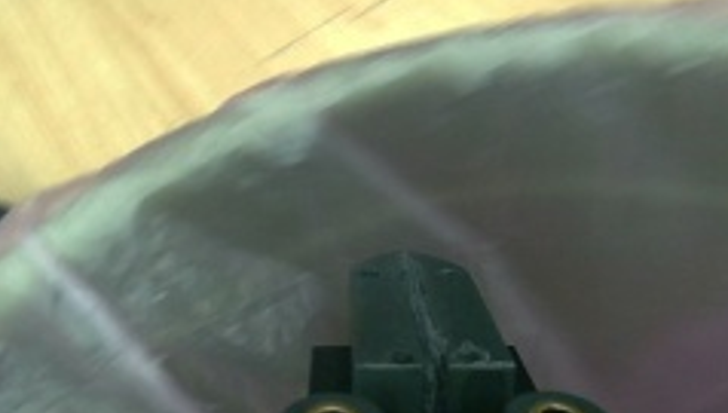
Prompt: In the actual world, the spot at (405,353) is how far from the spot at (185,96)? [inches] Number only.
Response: 11.8

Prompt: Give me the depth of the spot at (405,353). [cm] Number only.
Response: 8.0

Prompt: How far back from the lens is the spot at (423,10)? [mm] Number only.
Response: 372

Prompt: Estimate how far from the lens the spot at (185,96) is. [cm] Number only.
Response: 35.3

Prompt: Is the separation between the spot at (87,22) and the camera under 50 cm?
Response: Yes

